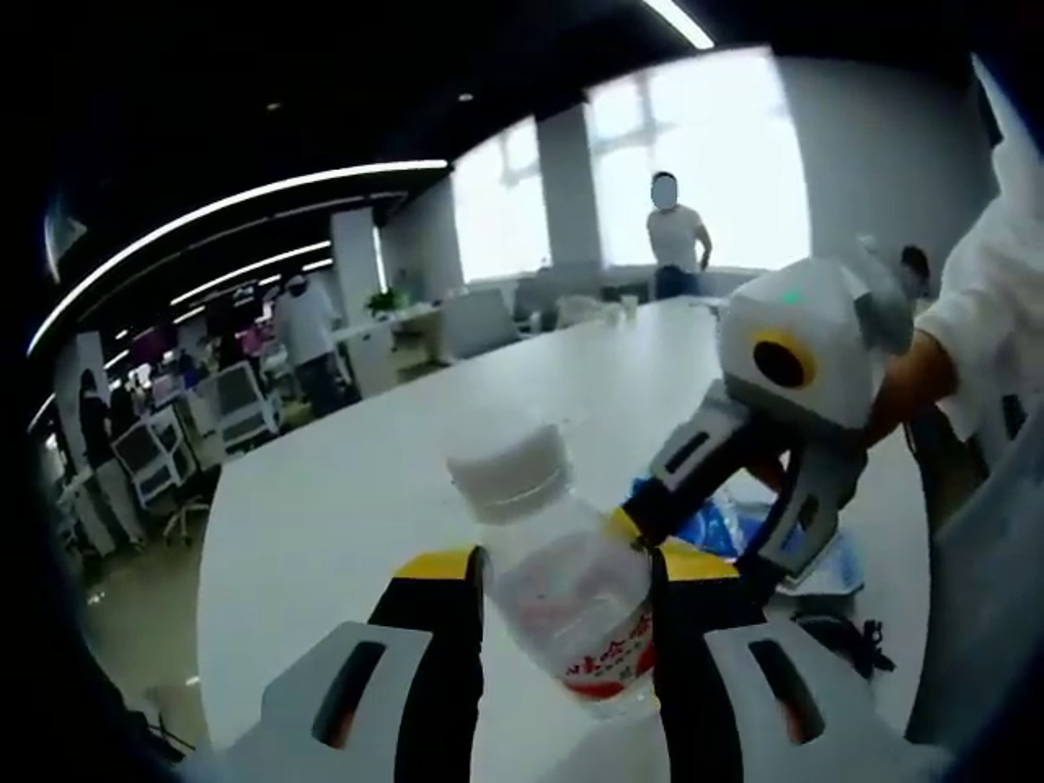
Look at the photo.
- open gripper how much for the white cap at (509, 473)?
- ~2.2 cm.
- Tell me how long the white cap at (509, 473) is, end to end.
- ~3.1 cm.
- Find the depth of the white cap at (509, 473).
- ~8.8 cm.
